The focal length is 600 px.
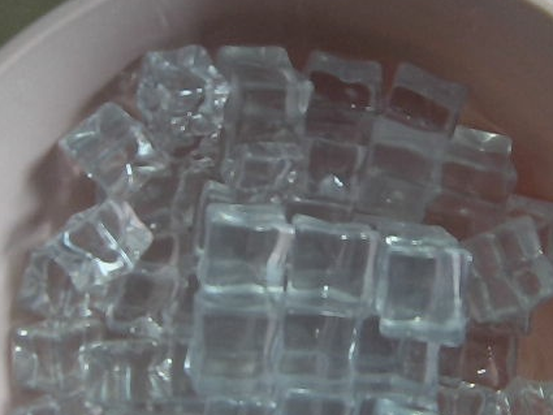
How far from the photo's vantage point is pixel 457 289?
0.546ft

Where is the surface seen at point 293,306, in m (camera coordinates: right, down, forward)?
(0.005, 0.028, 0.172)

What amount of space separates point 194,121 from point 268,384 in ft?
0.253

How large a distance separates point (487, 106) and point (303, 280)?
0.076m

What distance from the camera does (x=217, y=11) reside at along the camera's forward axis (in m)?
0.148

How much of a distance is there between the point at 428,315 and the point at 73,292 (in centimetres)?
10.0

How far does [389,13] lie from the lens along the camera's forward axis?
0.151m

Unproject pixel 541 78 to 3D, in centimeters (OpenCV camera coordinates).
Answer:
(7.0, -3.4, 15.2)

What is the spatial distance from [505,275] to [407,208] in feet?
0.116

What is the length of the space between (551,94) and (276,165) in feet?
0.256

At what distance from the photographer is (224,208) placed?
0.171m

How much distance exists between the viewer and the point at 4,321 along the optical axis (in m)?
0.179

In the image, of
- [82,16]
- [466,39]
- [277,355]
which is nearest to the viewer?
[82,16]

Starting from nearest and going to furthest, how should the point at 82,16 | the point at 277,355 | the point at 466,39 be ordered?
the point at 82,16, the point at 466,39, the point at 277,355

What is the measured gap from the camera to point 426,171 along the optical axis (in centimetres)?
17.5

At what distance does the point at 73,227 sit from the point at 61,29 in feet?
0.215

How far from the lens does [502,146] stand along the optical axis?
17.9 cm

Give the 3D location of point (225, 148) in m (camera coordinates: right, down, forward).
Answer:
(-0.014, -0.017, 0.173)

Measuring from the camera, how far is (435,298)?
0.166 metres

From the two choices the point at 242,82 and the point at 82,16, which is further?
the point at 242,82

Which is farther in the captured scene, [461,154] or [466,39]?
[461,154]

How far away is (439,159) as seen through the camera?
175mm

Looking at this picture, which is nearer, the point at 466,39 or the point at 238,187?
the point at 466,39
